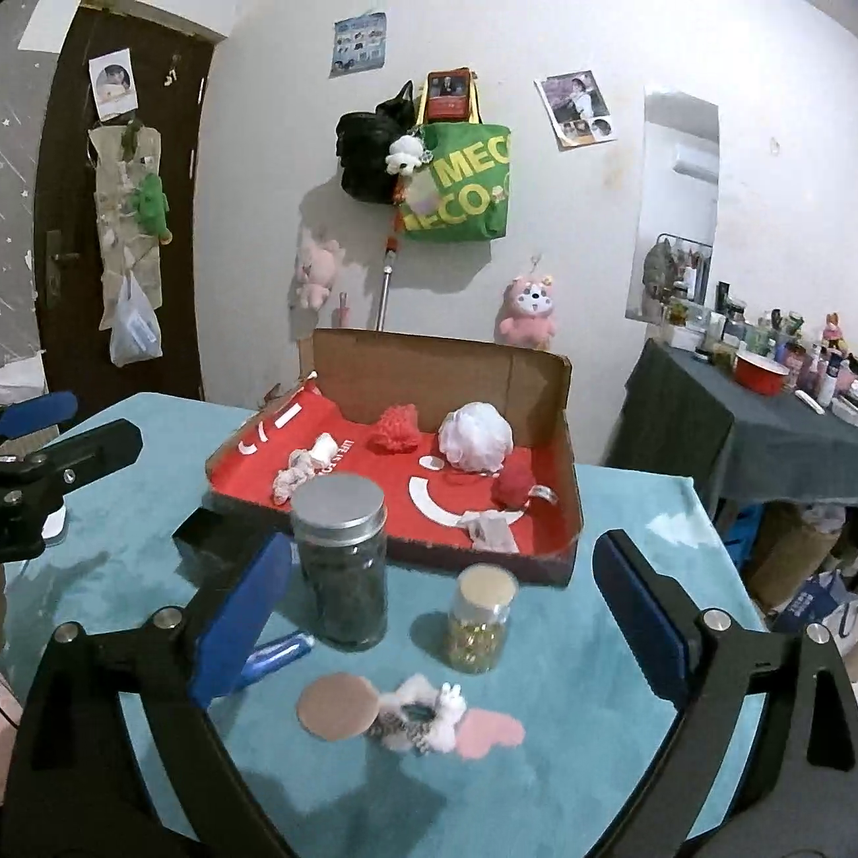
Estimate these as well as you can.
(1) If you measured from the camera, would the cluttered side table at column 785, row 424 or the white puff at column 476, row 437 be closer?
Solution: The white puff
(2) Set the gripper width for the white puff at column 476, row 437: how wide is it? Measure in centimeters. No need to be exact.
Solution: Approximately 9 cm
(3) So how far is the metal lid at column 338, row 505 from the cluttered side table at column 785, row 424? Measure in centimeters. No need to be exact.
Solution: Approximately 92 cm
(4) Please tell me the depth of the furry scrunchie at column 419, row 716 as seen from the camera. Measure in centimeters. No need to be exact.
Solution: Approximately 21 cm
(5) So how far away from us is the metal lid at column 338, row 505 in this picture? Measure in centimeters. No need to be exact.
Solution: Approximately 22 cm
